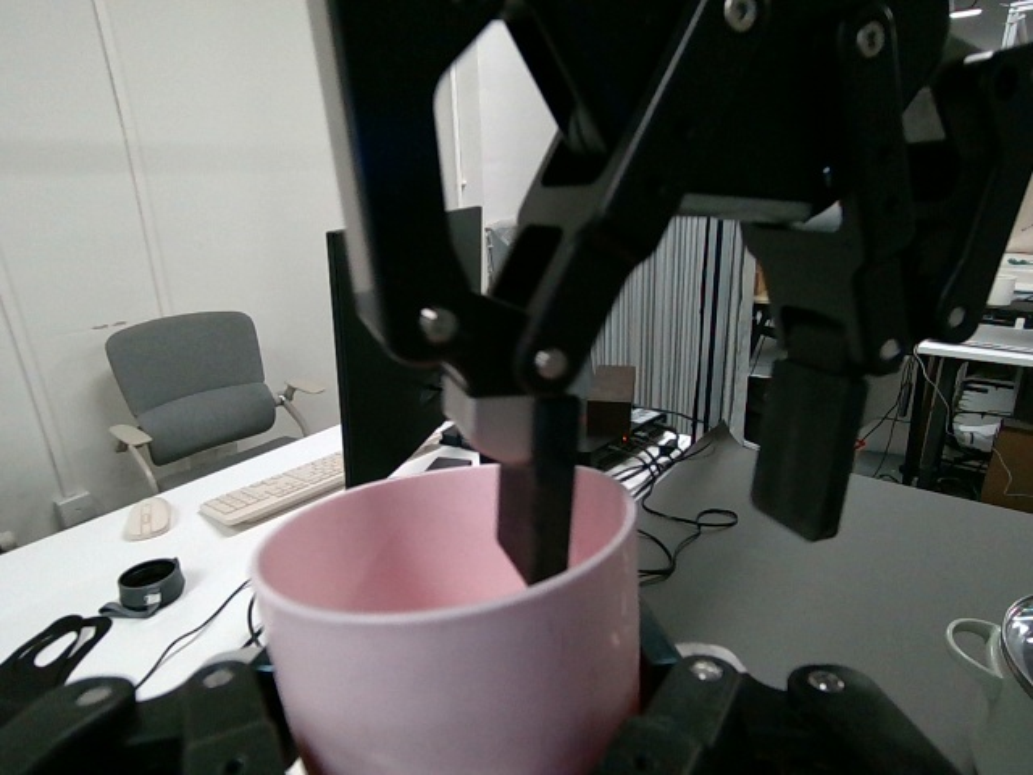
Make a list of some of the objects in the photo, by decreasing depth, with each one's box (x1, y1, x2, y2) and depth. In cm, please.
1. gray office chair: [105, 312, 323, 494], 199.0 cm
2. brown box: [586, 365, 636, 438], 115.3 cm
3. white keyboard: [199, 452, 344, 526], 106.9 cm
4. white computer mouse: [124, 496, 173, 541], 100.8 cm
5. black monitor: [326, 207, 483, 488], 81.2 cm
6. black tape roll: [100, 559, 186, 618], 79.4 cm

